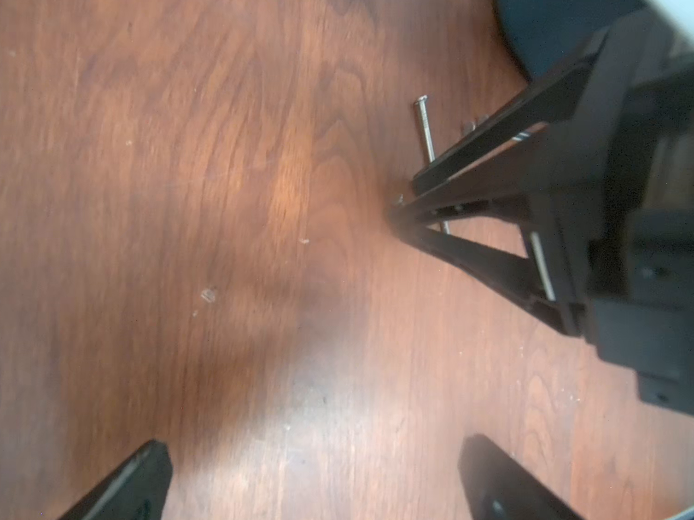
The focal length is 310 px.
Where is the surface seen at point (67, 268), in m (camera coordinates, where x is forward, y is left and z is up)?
(0.091, 0.089, -0.003)

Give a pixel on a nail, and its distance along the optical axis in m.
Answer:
[426,131], 0.168 m

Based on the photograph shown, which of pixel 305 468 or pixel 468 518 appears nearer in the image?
pixel 305 468

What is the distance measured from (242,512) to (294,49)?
180 mm

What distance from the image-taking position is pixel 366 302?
0.150 m

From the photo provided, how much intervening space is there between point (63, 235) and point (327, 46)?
0.125m

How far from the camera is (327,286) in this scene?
0.457 ft

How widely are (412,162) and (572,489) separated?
10.32 inches

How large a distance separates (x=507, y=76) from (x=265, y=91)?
0.520ft

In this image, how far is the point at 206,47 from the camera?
11.4cm

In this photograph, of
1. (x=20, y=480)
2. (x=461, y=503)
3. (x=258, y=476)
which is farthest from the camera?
(x=461, y=503)

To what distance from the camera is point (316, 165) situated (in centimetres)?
13.7

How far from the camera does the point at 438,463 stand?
0.176 m

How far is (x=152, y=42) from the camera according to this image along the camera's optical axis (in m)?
0.104

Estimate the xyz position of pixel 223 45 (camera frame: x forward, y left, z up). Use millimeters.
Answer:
(117, 48, 77)

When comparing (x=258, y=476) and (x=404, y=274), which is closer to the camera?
(x=258, y=476)

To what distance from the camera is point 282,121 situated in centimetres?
12.9

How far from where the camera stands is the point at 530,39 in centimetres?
18.9
